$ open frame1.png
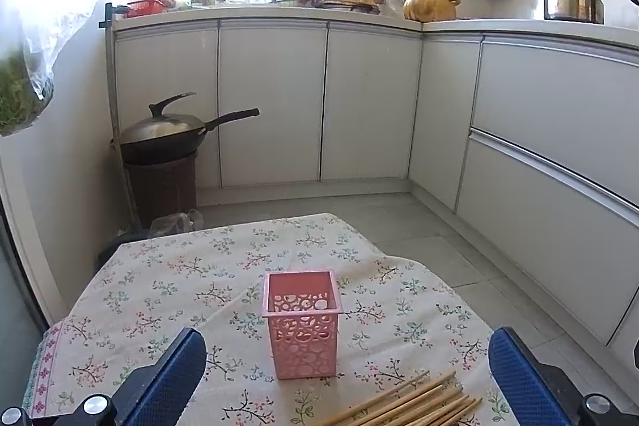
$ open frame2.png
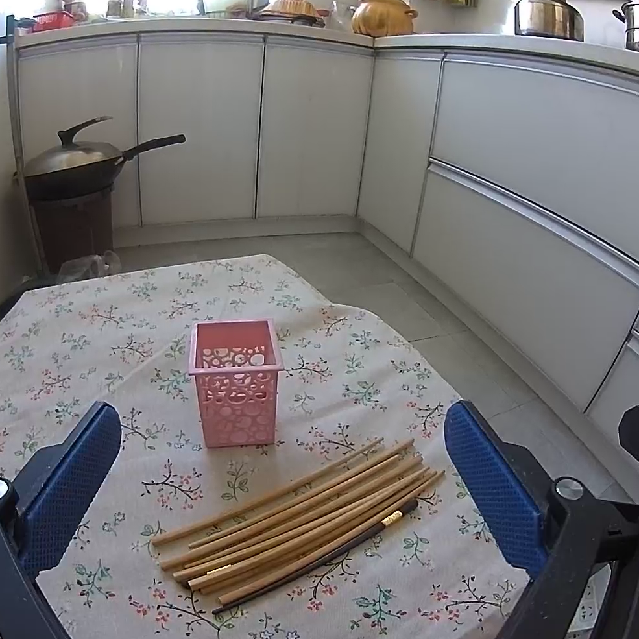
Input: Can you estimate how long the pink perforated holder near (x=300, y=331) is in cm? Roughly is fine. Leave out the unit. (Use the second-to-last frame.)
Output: 12
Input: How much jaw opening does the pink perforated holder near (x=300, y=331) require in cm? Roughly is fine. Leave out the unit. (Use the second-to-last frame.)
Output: 7
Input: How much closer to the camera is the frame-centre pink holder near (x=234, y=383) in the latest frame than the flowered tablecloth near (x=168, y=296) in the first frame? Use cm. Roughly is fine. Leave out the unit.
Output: 14
